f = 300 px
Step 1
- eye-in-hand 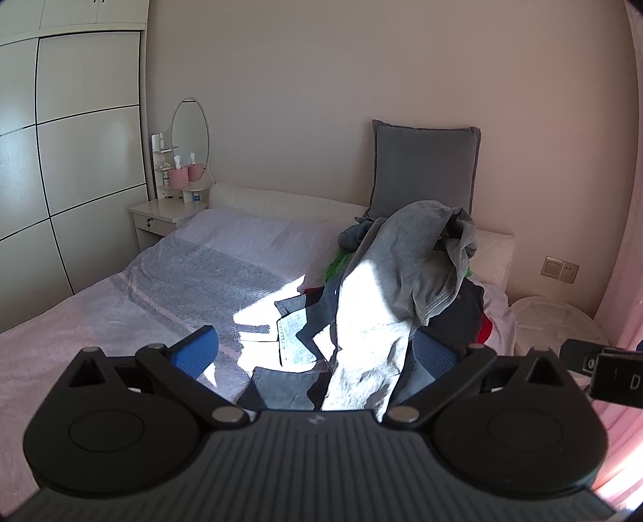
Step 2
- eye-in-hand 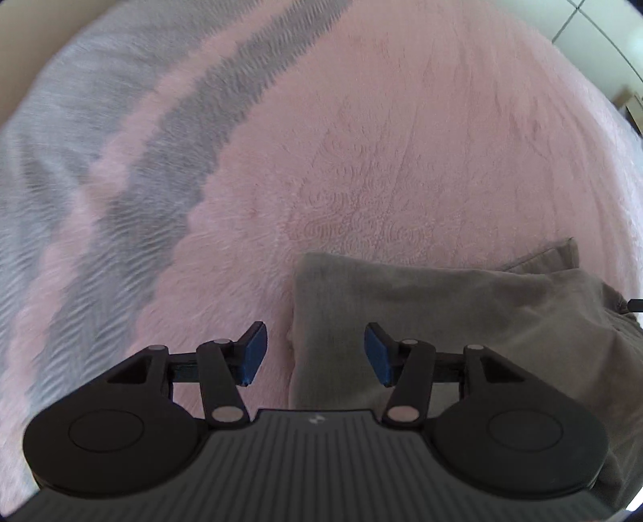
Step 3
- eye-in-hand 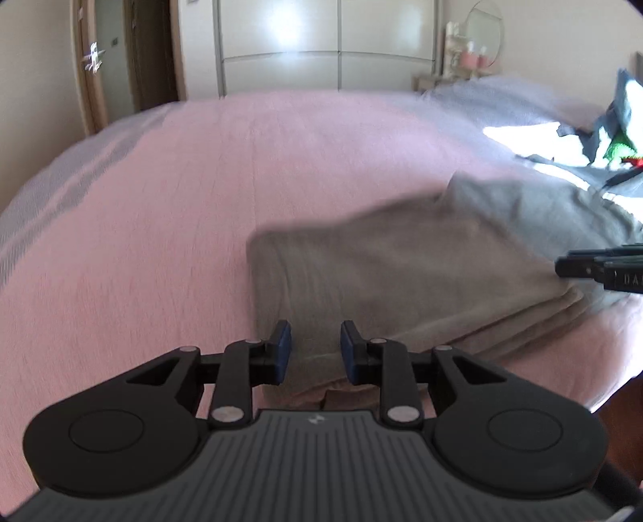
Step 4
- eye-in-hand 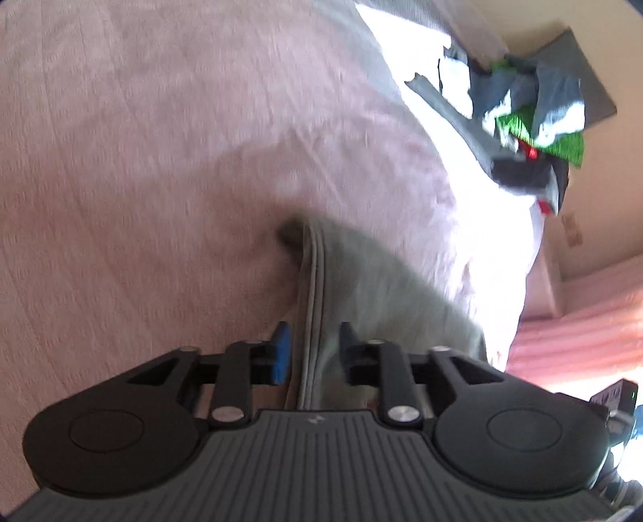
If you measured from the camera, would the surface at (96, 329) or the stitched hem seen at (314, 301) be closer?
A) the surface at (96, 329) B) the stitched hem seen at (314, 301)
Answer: A) the surface at (96, 329)
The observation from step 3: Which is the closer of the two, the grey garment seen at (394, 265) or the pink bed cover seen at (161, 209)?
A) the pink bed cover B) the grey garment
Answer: B) the grey garment
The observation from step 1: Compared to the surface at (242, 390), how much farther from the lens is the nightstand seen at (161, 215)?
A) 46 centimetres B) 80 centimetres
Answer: B) 80 centimetres
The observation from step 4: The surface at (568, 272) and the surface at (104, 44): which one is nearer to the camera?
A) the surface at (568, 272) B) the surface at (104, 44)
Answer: B) the surface at (104, 44)
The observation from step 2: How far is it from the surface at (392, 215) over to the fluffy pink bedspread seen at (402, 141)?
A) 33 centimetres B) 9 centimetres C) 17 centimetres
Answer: B) 9 centimetres
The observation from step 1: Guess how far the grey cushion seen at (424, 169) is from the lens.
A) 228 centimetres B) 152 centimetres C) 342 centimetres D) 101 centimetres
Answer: D) 101 centimetres
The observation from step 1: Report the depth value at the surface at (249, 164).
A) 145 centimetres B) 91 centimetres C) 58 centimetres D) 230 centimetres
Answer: A) 145 centimetres
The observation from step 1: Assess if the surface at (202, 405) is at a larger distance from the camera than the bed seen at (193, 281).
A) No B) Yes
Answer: A) No
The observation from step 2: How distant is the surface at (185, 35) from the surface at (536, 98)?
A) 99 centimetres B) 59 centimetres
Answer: B) 59 centimetres
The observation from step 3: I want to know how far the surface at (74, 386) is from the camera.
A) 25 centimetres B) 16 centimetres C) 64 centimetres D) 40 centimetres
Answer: B) 16 centimetres
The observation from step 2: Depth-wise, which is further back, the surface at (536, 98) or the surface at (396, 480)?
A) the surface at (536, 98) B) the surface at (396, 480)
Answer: A) the surface at (536, 98)
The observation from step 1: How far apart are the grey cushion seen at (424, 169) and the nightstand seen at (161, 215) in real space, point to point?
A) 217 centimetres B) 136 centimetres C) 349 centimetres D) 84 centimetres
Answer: B) 136 centimetres
